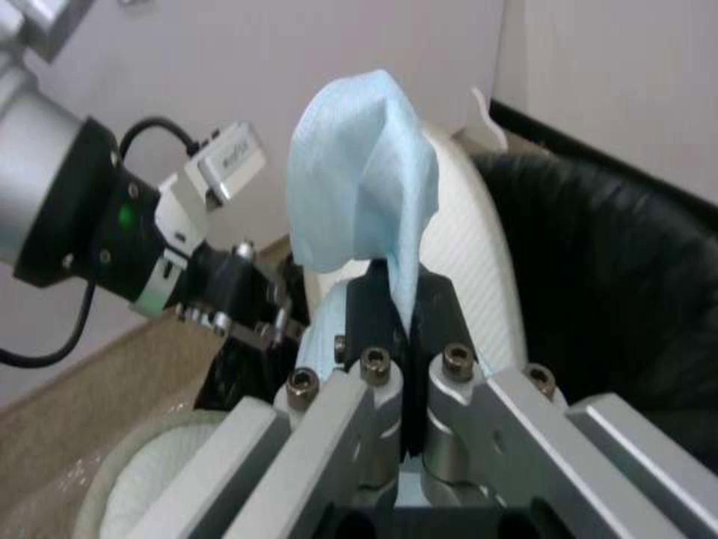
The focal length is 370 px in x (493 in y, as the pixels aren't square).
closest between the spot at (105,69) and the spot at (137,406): the spot at (105,69)
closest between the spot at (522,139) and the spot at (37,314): the spot at (37,314)
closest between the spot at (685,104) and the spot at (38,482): the spot at (38,482)
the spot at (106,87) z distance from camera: 49.7 centimetres
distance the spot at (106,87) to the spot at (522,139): 96.6 centimetres
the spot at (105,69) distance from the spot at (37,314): 29.5 centimetres
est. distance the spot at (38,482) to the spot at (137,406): 13.5 centimetres
